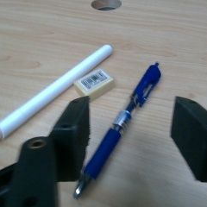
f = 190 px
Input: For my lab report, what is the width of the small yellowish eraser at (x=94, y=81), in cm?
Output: 2.4 cm.
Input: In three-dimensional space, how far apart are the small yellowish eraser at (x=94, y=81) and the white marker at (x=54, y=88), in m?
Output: 0.038 m.
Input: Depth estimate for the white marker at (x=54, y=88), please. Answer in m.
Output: 0.175 m.
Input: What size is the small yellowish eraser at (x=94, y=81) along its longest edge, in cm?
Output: 3.4 cm.
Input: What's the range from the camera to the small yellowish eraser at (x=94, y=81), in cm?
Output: 17.6 cm.
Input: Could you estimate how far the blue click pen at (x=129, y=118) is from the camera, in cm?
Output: 15.5 cm.
